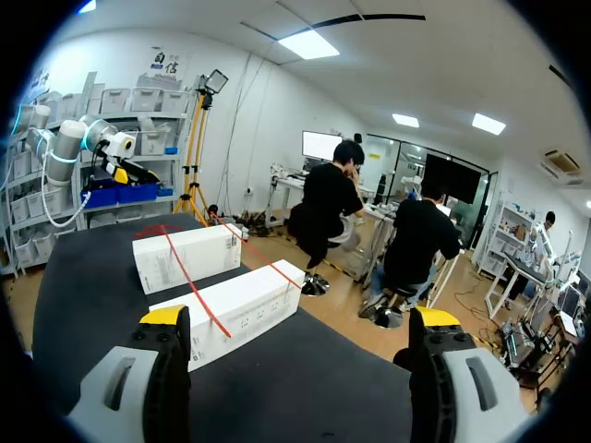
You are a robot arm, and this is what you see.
The surface at [210, 346] and the surface at [396, 305] are 1.74 m apart.
The surface at [423, 107] and the surface at [318, 379] are 4.01 m apart.
The surface at [389, 162] and the surface at [330, 250] are 4.07 m apart.
